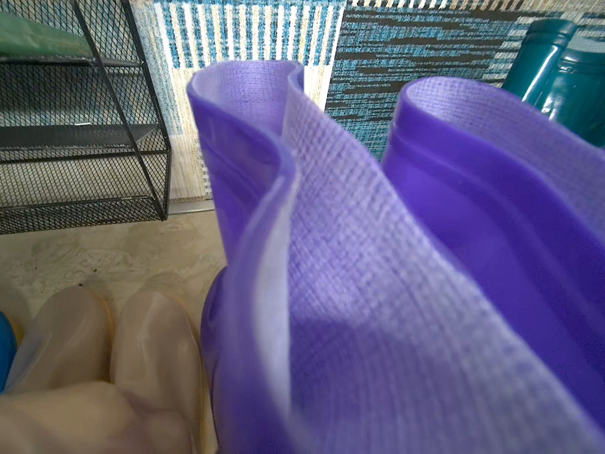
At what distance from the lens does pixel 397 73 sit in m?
0.378

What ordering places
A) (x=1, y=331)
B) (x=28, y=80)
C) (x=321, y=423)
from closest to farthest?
1. (x=321, y=423)
2. (x=1, y=331)
3. (x=28, y=80)

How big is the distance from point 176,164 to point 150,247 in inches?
5.11

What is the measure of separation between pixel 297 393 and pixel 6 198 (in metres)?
0.500

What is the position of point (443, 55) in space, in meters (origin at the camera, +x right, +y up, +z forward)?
(0.198, 0.229, 0.378)

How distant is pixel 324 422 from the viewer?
6.7 cm

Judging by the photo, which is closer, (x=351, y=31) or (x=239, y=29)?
(x=239, y=29)

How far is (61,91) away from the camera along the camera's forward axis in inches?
10.84

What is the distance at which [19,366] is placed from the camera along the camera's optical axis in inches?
8.38

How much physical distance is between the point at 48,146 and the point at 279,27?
1.090 feet

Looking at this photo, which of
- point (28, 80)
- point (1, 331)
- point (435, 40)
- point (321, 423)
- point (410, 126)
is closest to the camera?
point (321, 423)

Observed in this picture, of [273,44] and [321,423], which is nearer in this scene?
[321,423]

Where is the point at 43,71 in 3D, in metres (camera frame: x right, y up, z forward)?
(-0.297, 0.167, 0.256)

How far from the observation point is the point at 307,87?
35.5 centimetres

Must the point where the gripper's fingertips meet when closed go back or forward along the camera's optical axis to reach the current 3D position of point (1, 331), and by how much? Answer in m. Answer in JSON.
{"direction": "forward", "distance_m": 0.127}

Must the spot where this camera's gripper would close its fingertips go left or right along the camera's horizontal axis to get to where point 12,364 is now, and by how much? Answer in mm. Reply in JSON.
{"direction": "left", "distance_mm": 269}

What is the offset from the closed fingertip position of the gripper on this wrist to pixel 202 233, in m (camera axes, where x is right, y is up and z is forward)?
(-0.144, 0.039, 0.278)

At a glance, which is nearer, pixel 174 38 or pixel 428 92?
pixel 428 92

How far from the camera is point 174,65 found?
11.57 inches

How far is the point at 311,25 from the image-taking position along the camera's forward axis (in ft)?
0.994

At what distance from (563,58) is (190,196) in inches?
19.04

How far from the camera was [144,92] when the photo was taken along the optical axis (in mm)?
300

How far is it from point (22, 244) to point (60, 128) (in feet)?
0.549

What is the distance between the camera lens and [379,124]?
0.428 meters

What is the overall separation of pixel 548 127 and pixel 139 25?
354mm

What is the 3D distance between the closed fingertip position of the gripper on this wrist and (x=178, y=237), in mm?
323

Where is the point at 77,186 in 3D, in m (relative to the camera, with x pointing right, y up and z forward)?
(-0.332, 0.056, 0.339)
